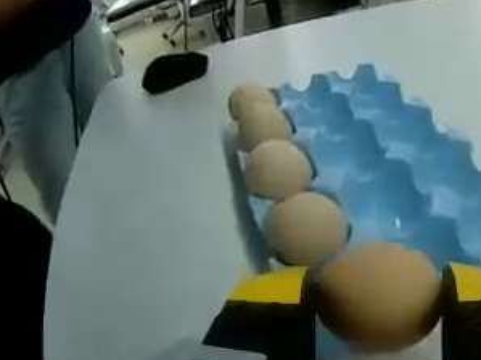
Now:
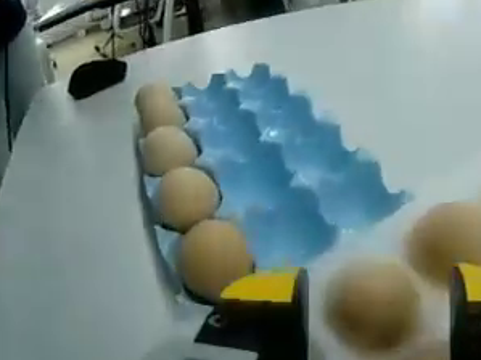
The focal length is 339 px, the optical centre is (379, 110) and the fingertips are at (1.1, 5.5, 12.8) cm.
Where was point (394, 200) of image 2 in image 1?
out of view
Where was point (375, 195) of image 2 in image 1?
out of view
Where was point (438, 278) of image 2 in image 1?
out of view
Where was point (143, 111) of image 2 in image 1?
[241, 119]
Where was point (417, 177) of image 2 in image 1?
out of view
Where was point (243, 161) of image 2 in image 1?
[365, 180]
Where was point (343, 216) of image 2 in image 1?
out of view
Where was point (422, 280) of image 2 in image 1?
out of view
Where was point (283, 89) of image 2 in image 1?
[397, 95]
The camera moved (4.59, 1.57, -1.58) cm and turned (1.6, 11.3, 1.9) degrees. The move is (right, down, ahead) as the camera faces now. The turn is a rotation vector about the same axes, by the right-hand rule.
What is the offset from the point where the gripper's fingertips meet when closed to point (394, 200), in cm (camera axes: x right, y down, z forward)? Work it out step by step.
Same point in image 1: out of view, so can't triangulate
Depth ≈ 19.8 cm
Right of the camera = (x - centre x) * depth / focal length = (394 - 379) * 19.8 / 339 = 0.9 cm
Down from the camera = (y - centre y) * depth / focal length = (200 - 110) * 19.8 / 339 = 5.3 cm
From the fingertips = (right, down, depth) - fingertips = (0.9, 5.3, 19.8) - (1.1, 5.5, 12.8) = (-0.2, -0.2, 7.0) cm
Between the fingers? no
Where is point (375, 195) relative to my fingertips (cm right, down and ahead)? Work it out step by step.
Same point in image 1: out of view, so can't triangulate
Depth ≈ 20.7 cm
Right of the camera = (x - centre x) * depth / focal length = (375 - 379) * 20.7 / 339 = -0.2 cm
Down from the camera = (y - centre y) * depth / focal length = (195 - 110) * 20.7 / 339 = 5.2 cm
From the fingertips = (right, down, depth) - fingertips = (-0.2, 5.2, 20.7) - (1.1, 5.5, 12.8) = (-1.3, -0.3, 7.9) cm
Between the fingers? no
